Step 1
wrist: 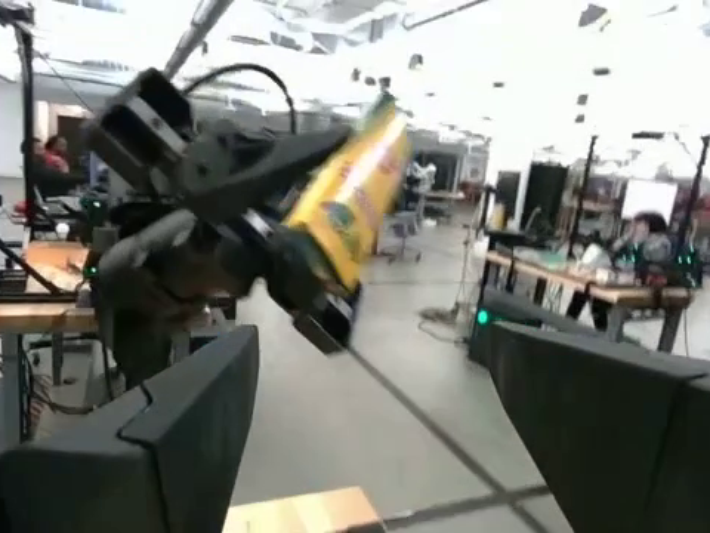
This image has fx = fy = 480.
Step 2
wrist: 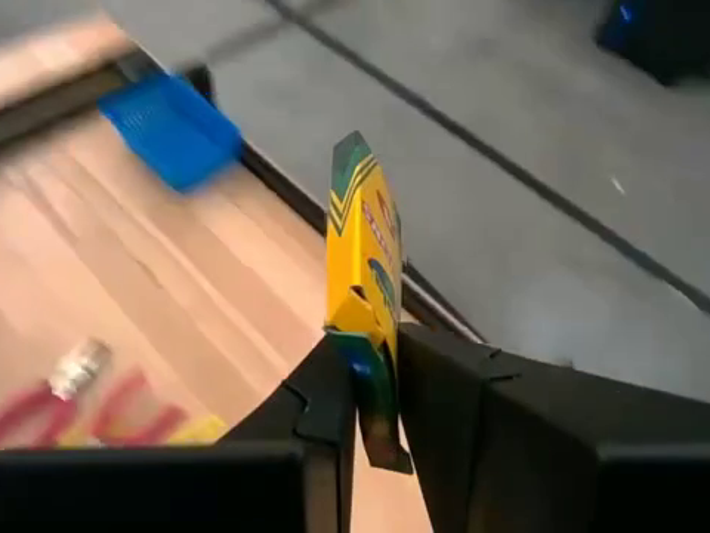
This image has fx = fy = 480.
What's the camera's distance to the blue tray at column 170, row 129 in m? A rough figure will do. 0.6
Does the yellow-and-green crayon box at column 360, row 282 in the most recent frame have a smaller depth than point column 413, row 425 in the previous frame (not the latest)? yep
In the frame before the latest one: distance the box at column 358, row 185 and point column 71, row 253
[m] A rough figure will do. 2.4
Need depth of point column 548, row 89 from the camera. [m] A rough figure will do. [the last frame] 2.3
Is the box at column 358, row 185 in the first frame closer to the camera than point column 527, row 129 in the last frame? yep
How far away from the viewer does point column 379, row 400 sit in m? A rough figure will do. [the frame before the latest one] 3.0
